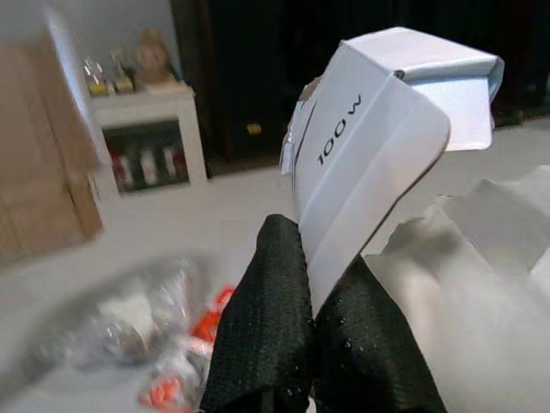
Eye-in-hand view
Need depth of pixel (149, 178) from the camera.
About 1181 mm
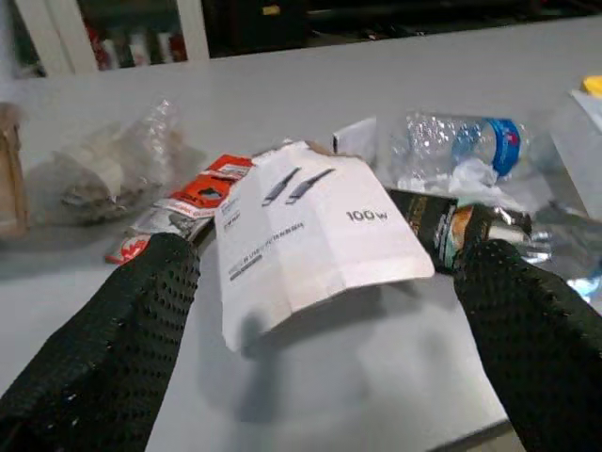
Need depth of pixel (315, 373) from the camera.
About 174 mm
